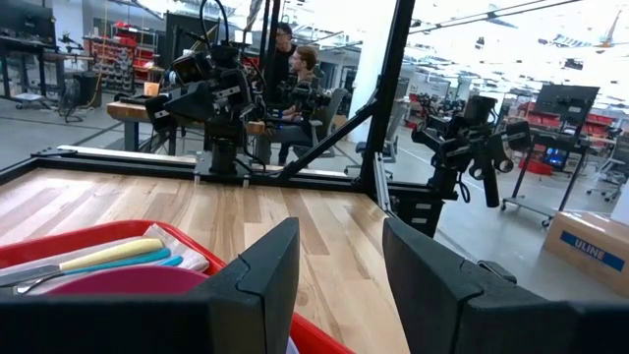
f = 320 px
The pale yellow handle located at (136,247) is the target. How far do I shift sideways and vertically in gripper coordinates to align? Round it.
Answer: Left 0.24 m, down 0.16 m
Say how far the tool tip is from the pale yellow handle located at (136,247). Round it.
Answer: Around 0.39 m
